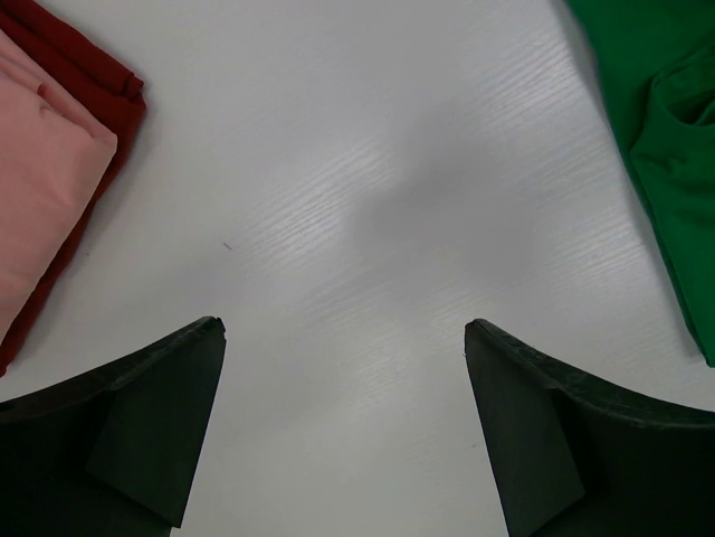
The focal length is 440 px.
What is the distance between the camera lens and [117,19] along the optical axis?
10.84 inches

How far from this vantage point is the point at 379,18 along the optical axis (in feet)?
0.852

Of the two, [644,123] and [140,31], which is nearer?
[644,123]

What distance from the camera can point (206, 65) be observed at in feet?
0.906

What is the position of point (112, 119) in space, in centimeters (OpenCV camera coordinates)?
(-15.2, -9.5, 26.5)

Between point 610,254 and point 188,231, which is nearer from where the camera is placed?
point 610,254

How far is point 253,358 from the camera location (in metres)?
0.322

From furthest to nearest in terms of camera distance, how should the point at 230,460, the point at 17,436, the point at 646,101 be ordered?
the point at 230,460, the point at 646,101, the point at 17,436

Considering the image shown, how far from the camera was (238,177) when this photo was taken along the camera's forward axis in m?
0.291

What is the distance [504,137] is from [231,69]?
0.579 ft

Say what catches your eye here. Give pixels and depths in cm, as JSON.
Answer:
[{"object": "green t-shirt", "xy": [669, 168], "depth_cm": 25.2}]

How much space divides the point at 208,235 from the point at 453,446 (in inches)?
9.21

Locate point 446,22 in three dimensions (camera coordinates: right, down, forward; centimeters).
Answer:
(5.1, -14.9, 25.6)

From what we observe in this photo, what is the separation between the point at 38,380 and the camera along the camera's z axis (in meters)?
0.347

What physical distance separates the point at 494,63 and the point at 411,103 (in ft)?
0.175

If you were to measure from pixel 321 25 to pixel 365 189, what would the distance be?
10.2cm

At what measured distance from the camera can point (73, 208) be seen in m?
0.263

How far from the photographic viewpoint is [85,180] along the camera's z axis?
0.844ft
